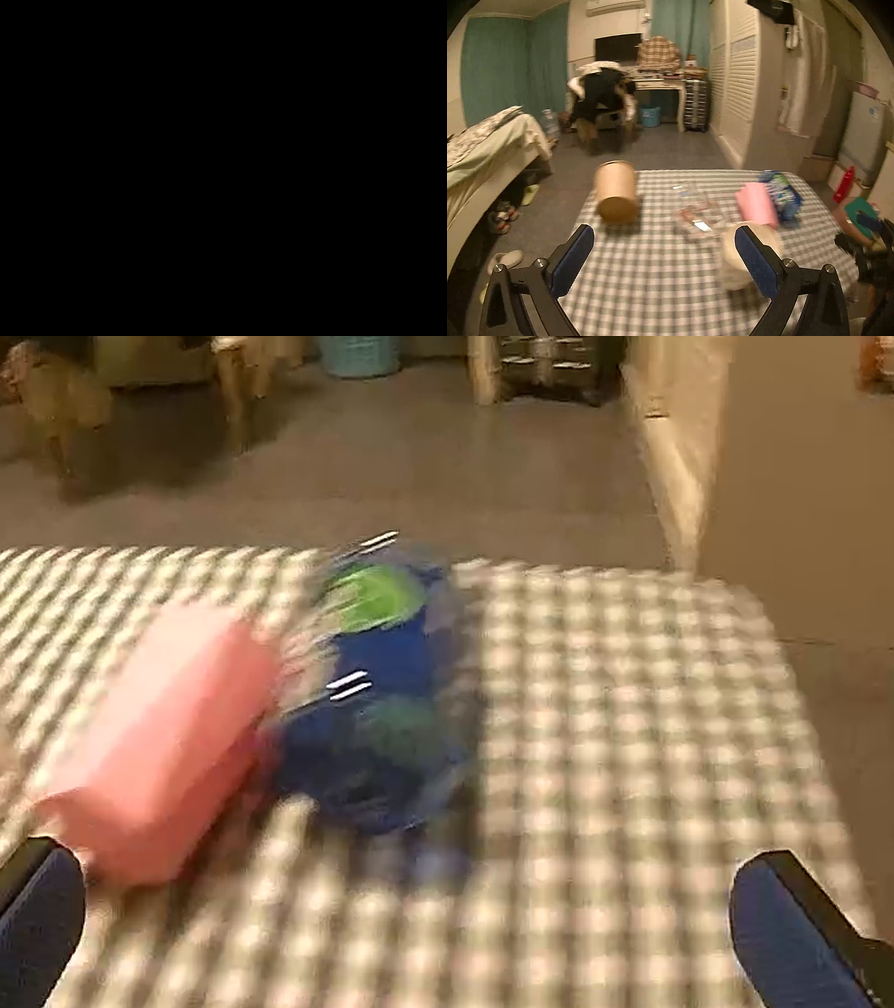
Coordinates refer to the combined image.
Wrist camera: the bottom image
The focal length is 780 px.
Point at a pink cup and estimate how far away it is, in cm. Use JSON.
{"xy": [166, 763], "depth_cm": 23.9}
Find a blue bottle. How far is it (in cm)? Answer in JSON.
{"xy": [387, 713], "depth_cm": 24.1}
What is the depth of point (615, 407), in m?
2.11
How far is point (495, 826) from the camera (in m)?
0.27
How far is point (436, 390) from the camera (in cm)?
220.8
